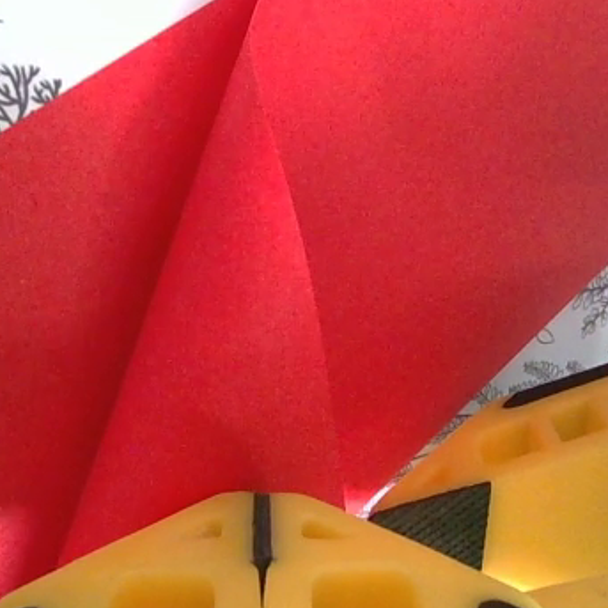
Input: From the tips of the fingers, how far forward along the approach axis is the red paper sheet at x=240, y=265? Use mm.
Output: 15 millimeters
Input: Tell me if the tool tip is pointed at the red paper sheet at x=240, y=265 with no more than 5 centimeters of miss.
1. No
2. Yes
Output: 2.
